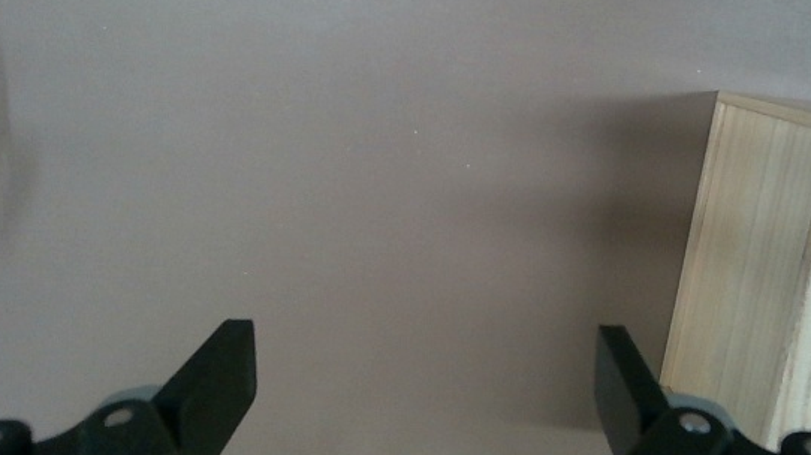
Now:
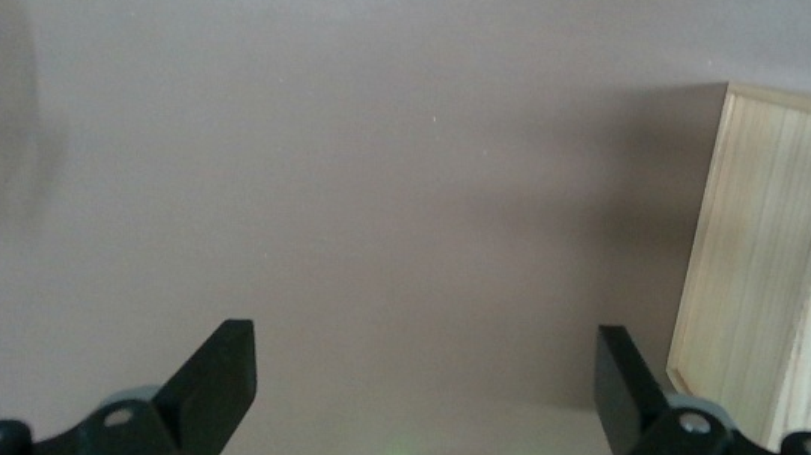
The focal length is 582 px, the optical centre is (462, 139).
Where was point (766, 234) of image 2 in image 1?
[757, 249]
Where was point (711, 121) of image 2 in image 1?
[701, 131]
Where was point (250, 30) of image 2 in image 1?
[226, 42]
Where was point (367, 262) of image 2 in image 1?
[350, 278]
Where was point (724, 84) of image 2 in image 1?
[714, 93]
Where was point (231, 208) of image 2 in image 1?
[209, 225]
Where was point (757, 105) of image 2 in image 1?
[747, 115]
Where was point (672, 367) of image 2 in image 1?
[665, 383]
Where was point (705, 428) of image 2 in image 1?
on the gripper
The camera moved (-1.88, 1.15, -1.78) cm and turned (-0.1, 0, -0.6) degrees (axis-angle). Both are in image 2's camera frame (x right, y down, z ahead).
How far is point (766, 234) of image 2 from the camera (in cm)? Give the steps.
Same point in image 1: (757, 249)
Lens distortion: small
Corrected for the turn = (757, 249) rotated by (0.1, 0, 0.6) degrees = (756, 251)
Parallax in y = 251 - 234 = 17 px
Pixels from centre = 251 - 139 = 112 px
Depth = (focal length · move down - pixels from centre · move ahead) / parallax = (582 · 1.15 - 112 · (-1.78)) / 17 = (669.3 - (-199.36)) / 17 = 868.66 / 17 = 51.1 cm
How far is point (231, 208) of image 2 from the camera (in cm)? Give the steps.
Same point in image 1: (209, 225)
Lens distortion: small
Corrected for the turn = (209, 225) rotated by (0.1, 0, 0.6) degrees = (208, 221)
Parallax in x = 208 - 231 = -23 px
Pixels from centre = 208 - 462 = -254 px
Depth = (focal length · move right - pixels from centre · move ahead) / parallax = (582 · (-1.88) - (-254) · (-1.78)) / (-23) = (-1094.16 - 452.12) / (-23) = -1546.28 / (-23) = 67.2 cm
